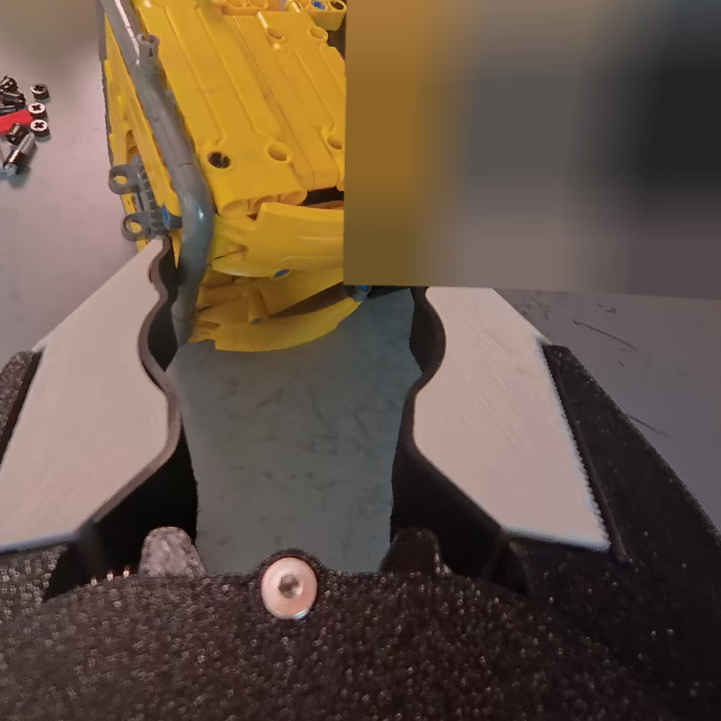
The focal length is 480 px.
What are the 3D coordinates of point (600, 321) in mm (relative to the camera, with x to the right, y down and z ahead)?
(112, -22, 244)

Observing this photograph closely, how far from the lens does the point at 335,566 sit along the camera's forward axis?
17.3cm

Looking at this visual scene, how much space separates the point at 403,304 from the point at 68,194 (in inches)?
6.23

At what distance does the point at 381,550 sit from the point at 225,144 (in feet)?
0.467

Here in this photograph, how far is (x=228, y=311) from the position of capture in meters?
0.154

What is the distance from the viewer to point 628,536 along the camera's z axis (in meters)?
0.070

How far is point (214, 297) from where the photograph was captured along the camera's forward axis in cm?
14.8

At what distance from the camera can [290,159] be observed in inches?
4.53

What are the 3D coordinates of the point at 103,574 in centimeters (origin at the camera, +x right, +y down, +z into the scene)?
(-3.5, 2.8, 6.6)

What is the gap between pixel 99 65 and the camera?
0.217 metres

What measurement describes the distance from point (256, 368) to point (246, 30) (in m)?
0.119

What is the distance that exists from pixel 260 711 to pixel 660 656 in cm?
4.2

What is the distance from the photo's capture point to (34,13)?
217 mm

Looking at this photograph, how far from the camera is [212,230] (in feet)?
0.351

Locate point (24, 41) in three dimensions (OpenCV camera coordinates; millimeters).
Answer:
(-179, -169, 209)

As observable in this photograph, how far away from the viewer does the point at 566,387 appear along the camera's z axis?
0.090 metres
